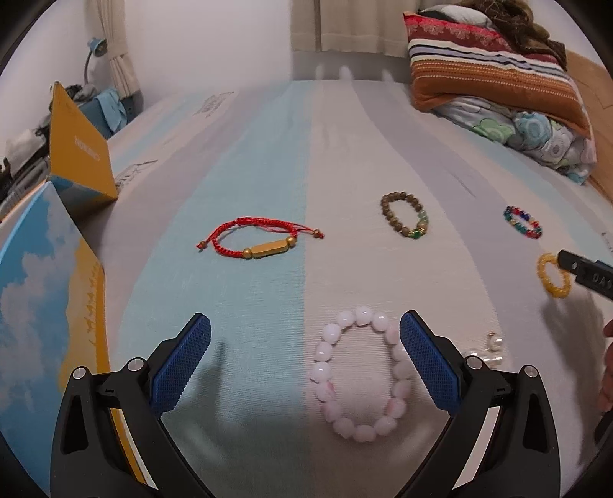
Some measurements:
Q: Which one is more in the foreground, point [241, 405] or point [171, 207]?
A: Point [241, 405]
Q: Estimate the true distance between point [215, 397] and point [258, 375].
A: 0.031 metres
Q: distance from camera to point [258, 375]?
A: 0.125 metres
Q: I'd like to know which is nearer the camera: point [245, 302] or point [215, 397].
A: Point [215, 397]
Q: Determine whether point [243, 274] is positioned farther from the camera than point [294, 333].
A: Yes
